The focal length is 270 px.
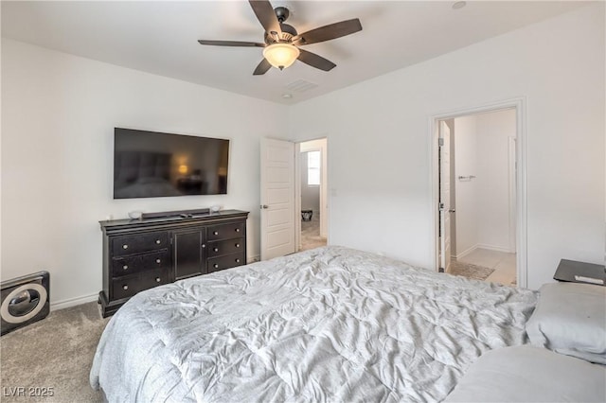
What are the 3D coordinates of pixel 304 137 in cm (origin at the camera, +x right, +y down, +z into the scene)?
(2, -111, 473)

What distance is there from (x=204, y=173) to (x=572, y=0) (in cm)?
408

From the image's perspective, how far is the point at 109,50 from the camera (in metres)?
2.84

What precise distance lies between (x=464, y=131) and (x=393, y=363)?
4835 millimetres

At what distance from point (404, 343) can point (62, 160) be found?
11.9 feet

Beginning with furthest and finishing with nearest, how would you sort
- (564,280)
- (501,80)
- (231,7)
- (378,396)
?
(501,80)
(231,7)
(564,280)
(378,396)

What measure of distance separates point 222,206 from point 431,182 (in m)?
2.93

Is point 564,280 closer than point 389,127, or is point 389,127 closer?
point 564,280

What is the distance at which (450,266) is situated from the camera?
4.02m

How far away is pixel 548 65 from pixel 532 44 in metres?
0.25

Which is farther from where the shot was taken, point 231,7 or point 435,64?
point 435,64

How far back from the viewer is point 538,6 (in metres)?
2.20

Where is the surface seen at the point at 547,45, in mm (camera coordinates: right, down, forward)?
(2141, -1363, 2385)

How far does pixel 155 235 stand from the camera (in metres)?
3.04

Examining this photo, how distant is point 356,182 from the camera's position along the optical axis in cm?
393

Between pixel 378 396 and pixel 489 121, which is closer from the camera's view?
pixel 378 396

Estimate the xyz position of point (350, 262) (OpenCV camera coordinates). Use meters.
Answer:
(0.38, 0.48, 2.15)

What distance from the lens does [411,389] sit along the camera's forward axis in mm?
844

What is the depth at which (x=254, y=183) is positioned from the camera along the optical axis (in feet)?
15.0

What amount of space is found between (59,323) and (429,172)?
4119 mm

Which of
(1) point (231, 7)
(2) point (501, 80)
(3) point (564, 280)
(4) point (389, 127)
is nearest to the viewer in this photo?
(3) point (564, 280)

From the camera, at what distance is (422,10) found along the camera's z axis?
2.24 meters

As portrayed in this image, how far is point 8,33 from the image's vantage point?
8.33 ft
